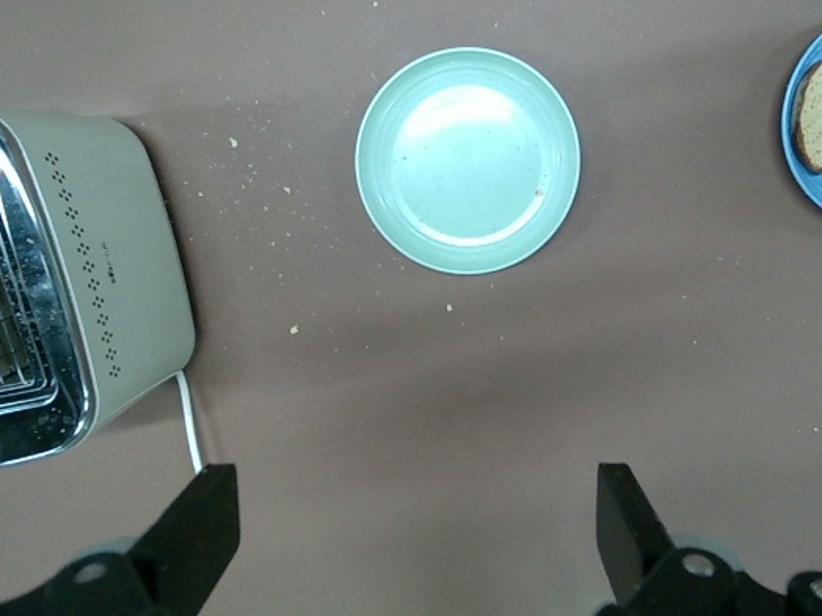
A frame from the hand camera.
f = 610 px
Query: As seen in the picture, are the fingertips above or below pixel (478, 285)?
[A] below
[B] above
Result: [A]
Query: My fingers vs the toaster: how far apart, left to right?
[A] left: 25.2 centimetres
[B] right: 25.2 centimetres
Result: [A]
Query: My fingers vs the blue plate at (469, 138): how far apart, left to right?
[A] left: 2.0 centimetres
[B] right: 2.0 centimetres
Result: [B]
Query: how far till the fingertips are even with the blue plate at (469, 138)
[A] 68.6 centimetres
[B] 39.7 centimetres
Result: [B]
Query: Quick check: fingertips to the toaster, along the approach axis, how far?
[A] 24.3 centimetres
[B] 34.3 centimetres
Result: [A]
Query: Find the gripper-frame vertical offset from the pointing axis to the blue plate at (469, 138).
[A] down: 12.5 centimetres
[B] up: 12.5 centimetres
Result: [B]
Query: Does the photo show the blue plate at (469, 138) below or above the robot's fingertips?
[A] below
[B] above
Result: [B]
